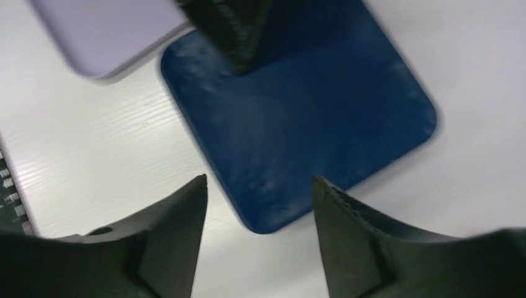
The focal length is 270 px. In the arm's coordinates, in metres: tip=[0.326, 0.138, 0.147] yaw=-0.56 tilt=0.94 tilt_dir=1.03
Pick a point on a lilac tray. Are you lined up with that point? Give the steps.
Lilac tray: pixel (106, 32)
Where the gripper would land, going straight down: (262, 174)
Error right in the image ~ -0.176 m
Error up in the image ~ 0.156 m
Image right, in the arm's axes = (cos(yaw), sin(yaw)) = (cos(-0.56), sin(-0.56)) = (0.847, -0.531)
Image up, in the arm's axes = (-sin(yaw), cos(yaw)) = (0.531, 0.847)
Move = error right * image right + error up * image up = -0.176 * (0.847, -0.531) + 0.156 * (0.531, 0.847) = (-0.066, 0.226) m
Goal = tip + move = (0.326, 0.138) + (-0.066, 0.226) = (0.260, 0.364) m
Length of the move = sqrt((-0.066)**2 + 0.226**2) = 0.235 m
Lined up (within 0.02 m)? 0.235 >= 0.02, so no
